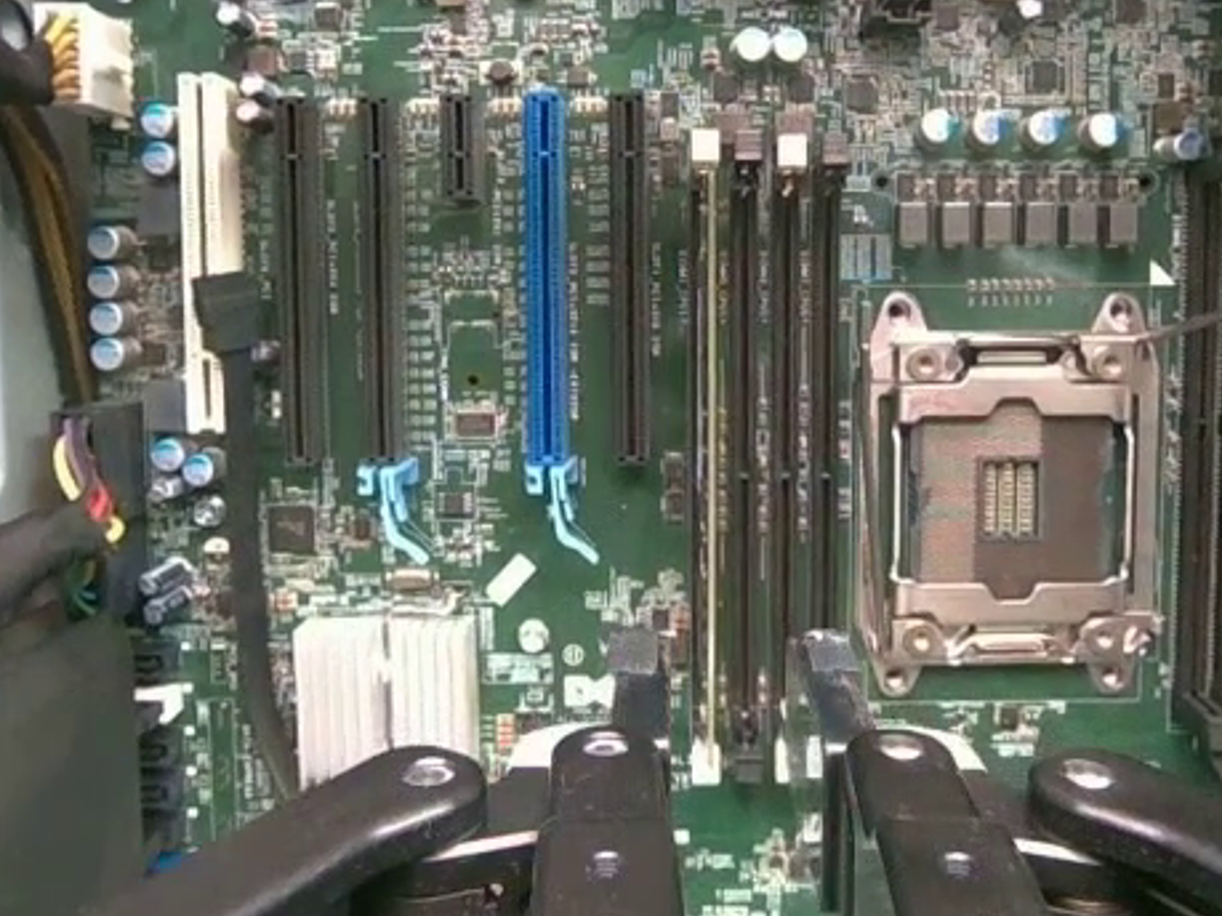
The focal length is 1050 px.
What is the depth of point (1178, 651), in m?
0.270
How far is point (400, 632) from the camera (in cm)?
26.4
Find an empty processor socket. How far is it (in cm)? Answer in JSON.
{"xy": [1010, 488], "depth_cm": 26.8}
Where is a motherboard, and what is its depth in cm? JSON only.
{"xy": [461, 358], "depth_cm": 26.8}
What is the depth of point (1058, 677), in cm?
27.3
